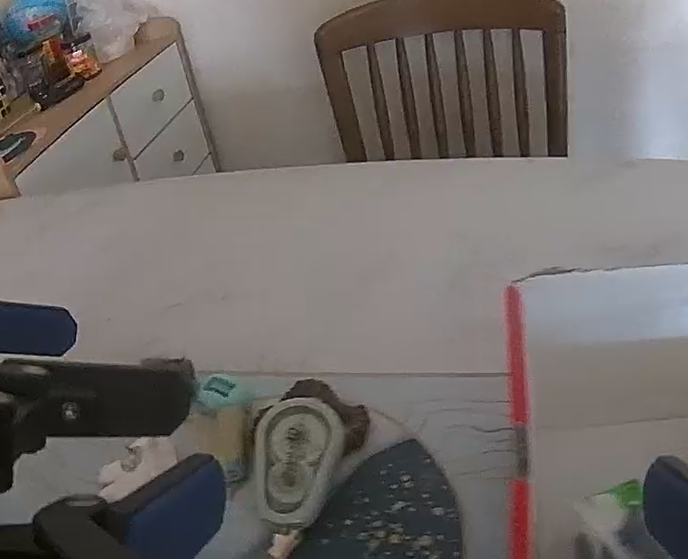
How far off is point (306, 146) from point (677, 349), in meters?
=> approx. 1.188 m
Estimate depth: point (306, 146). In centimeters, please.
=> approx. 145.7 cm
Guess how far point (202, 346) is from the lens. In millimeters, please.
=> approx. 523 mm
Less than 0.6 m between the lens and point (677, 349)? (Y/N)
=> Y
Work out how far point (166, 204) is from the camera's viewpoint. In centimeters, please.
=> approx. 72.9 cm
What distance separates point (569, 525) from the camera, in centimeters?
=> approx. 32.9 cm
